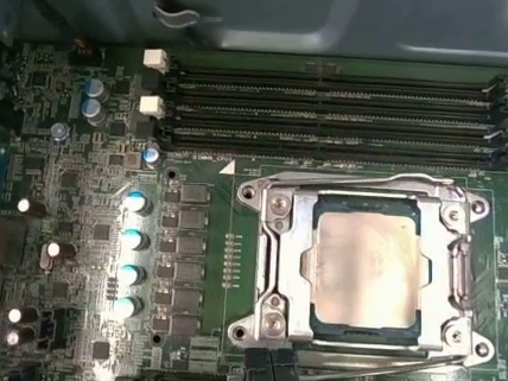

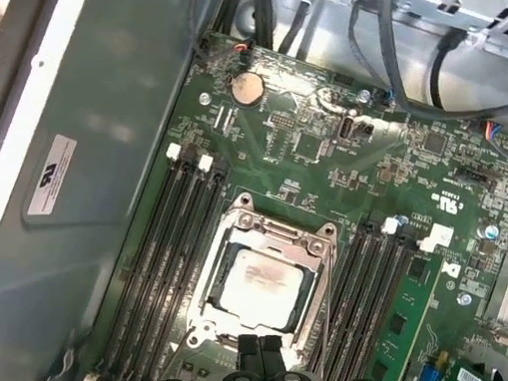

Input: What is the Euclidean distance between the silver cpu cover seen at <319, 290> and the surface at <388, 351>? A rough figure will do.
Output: ~0.05m
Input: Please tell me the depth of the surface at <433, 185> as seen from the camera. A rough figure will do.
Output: ~0.25m
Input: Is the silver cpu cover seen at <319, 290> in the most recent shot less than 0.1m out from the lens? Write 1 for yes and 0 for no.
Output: 0
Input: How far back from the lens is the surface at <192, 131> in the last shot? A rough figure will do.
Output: ~0.25m
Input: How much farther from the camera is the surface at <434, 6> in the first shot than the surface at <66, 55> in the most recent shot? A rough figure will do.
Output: 0.07m
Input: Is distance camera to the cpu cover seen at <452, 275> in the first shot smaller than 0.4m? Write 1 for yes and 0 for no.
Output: 1
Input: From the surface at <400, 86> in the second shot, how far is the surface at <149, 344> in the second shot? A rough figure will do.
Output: ~0.21m
